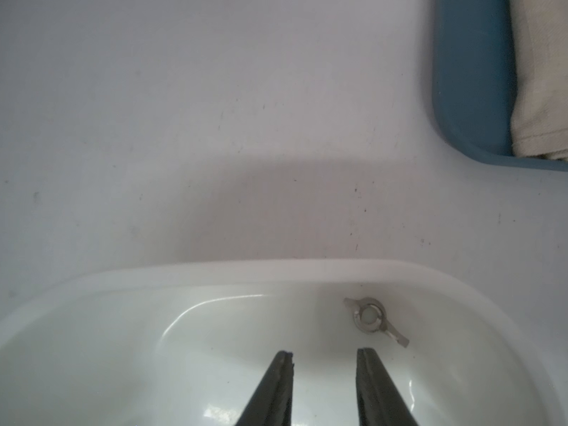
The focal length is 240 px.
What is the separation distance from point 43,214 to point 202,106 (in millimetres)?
103

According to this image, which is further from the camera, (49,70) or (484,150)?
(49,70)

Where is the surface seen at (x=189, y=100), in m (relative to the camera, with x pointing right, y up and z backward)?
(-0.054, 0.061, -0.144)

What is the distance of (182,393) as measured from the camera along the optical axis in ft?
0.402

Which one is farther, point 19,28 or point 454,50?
point 19,28

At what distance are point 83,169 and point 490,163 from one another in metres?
0.224

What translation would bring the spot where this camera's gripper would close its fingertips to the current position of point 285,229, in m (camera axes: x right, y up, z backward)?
(-0.009, 0.044, -0.039)

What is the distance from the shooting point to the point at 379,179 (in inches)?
5.25

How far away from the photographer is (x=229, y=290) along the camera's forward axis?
12.8cm

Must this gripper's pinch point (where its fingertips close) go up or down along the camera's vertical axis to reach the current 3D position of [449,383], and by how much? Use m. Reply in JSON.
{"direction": "down", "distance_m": 0.030}

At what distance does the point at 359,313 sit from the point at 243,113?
0.122 meters

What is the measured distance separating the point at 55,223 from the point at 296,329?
0.466 feet

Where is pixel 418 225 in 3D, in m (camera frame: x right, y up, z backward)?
(0.075, -0.007, -0.129)

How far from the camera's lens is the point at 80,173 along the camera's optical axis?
0.462 feet

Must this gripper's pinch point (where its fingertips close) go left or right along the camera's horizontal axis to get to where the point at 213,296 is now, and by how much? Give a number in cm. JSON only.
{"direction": "left", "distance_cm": 4.7}

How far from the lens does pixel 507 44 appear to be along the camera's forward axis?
0.131m

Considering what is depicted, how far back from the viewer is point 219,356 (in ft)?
0.408

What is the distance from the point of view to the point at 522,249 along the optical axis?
0.410 feet

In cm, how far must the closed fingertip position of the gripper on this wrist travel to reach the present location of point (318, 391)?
4.4

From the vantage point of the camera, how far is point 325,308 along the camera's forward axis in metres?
0.124

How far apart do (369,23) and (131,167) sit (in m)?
0.161

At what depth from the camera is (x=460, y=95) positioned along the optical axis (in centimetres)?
12.8

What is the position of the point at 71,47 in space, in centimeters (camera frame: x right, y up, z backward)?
(-12.5, 9.1, -15.0)

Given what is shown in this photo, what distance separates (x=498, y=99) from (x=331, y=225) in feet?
0.375

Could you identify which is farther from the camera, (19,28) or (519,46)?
(19,28)
